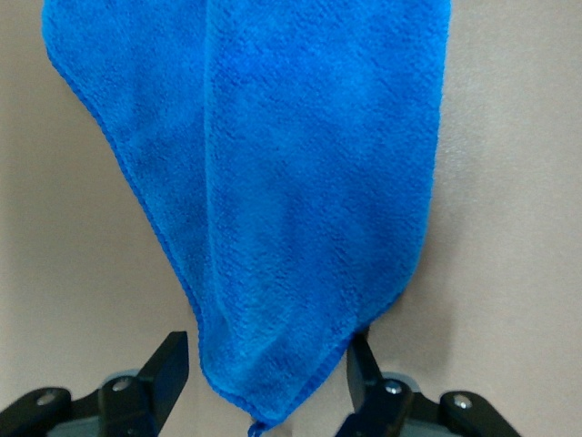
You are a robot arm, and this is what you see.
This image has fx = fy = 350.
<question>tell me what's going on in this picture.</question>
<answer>a fuzzy blue cloth takes up the middle of the view, narrowing to a rounded point near the bottom. two black gripper fingers reach in from the bottom corners, on either side of the cloth's tip. behind it all is a plain beige or light grey surface with some soft shadows.</answer>
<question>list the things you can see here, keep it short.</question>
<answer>blue cloth, black gripper fingers, plain beige surface</answer>
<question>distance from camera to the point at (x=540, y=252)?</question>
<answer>The camera is 0.132 m from the point at (x=540, y=252).</answer>
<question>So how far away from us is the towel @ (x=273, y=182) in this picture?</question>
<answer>0.132 m.</answer>
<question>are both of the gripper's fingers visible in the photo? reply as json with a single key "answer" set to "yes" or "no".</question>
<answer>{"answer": "yes"}</answer>
